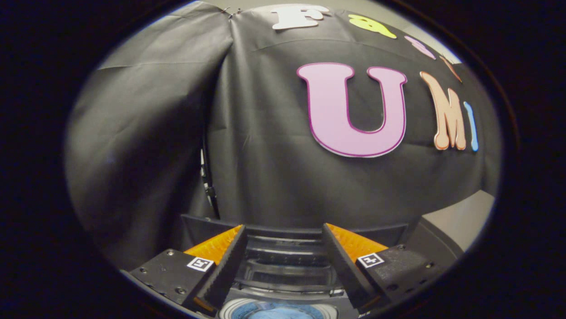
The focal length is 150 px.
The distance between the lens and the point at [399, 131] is 28.3 centimeters.
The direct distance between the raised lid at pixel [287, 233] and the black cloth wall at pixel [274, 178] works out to 23.7 centimeters.
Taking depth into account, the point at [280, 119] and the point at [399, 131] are 30.9 centimeters apart.
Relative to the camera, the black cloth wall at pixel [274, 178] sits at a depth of 38.5 centimeters.
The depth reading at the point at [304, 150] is 36.0 centimeters.
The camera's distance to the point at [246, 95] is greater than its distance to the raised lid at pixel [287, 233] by 19.9 centimeters.
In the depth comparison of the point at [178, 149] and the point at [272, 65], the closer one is the point at [178, 149].
